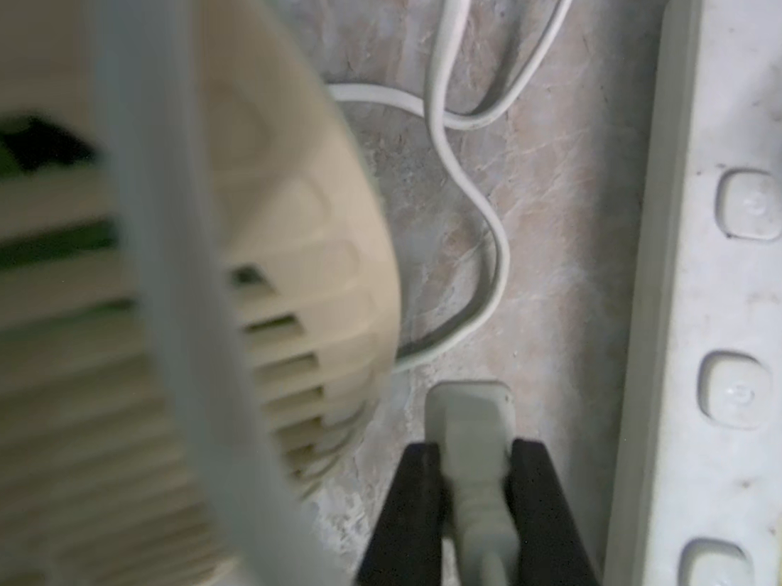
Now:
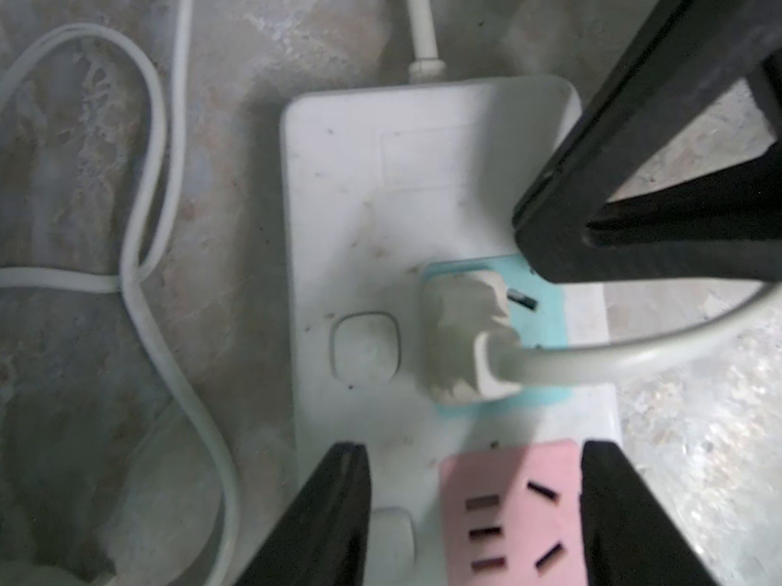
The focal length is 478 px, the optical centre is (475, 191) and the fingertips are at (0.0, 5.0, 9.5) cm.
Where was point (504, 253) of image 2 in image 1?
out of view
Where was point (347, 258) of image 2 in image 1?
[746, 115]
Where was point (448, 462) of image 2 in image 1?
out of view
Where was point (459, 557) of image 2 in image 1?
out of view
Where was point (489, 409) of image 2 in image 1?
out of view
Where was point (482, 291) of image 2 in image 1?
out of view
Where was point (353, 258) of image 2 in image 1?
[752, 116]
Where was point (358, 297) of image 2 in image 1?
[751, 155]
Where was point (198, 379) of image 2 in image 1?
[526, 210]
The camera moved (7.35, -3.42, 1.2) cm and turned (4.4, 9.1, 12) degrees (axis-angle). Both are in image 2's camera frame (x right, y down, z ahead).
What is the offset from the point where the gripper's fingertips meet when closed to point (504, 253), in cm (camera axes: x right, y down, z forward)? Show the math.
Match in image 1: out of view, so can't triangulate
Depth by eye: about 11.9 cm
Right of the camera = (x - centre x) * depth / focal length = (504 - 475) * 11.9 / 478 = 0.7 cm
Down from the camera = (y - centre y) * depth / focal length = (253 - 191) * 11.9 / 478 = 1.5 cm
Offset = (right, down, depth) - fingertips = (0.7, 1.5, 11.9) - (0.0, 5.0, 9.5) = (0.7, -3.5, 2.4) cm
Between the fingers? no
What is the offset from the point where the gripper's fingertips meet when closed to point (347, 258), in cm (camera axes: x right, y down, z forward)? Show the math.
Match in image 1: (746, 115)
Lens distortion: small
With the camera's turn undone = (746, 115) rotated by (-4.4, -9.1, -12) degrees = (635, 113)
Parallax in x = 635 - 347 = 288 px
Pixels from centre = 635 - 475 = 160 px
Depth = (focal length * move right - pixels from centre * move ahead) / parallax = (478 * 7.35 - 160 * 1.2) / 288 = (3513.3 - 192) / 288 = 3321.3 / 288 = 11.5 cm
Right of the camera = (x - centre x) * depth / focal length = (347 - 475) * 11.5 / 478 = -3.1 cm
Down from the camera = (y - centre y) * depth / focal length = (258 - 191) * 11.5 / 478 = 1.6 cm
Offset = (right, down, depth) - fingertips = (-3.1, 1.6, 11.5) - (0.0, 5.0, 9.5) = (-3.1, -3.4, 2.0) cm
Between the fingers? no
